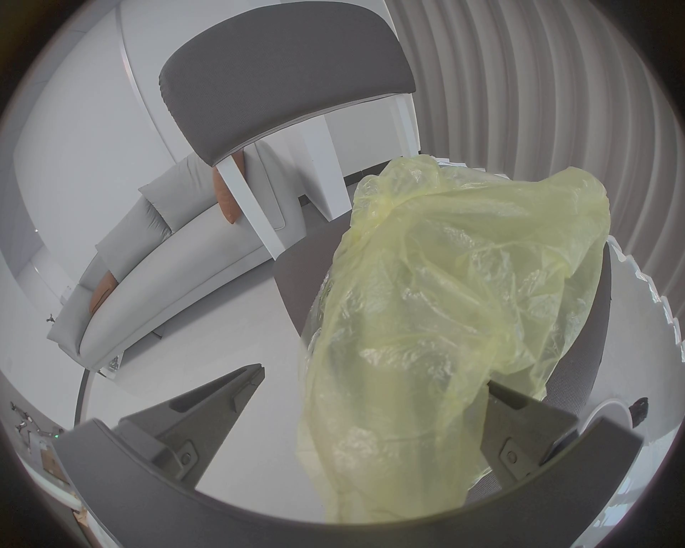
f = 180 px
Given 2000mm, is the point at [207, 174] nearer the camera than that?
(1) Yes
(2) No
1
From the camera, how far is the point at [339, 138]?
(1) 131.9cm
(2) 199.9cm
1
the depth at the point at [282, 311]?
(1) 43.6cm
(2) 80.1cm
2
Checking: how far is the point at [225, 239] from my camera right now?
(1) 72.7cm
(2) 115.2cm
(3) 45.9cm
1
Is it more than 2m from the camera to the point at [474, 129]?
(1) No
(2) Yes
1
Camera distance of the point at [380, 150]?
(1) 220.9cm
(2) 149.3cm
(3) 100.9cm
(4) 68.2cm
2
